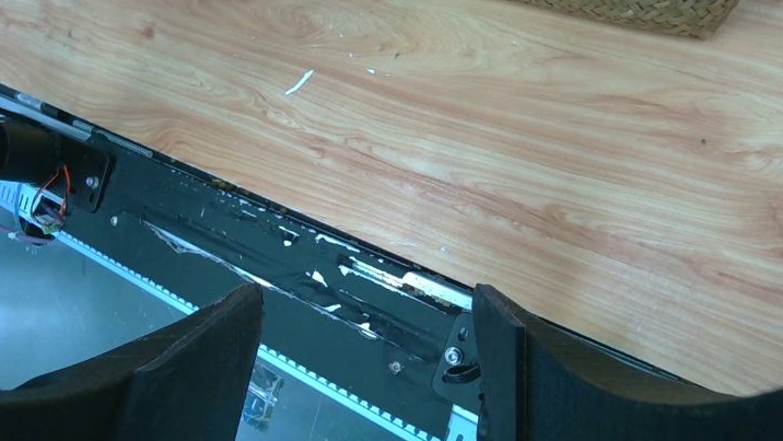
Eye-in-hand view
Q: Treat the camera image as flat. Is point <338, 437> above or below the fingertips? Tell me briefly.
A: In the camera image, point <338, 437> is below the fingertips.
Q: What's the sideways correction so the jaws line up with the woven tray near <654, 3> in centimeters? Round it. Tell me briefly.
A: My estimate is 17 cm right.
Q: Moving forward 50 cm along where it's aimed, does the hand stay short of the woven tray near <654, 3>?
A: no
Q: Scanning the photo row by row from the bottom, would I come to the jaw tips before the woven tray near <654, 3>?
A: Yes.
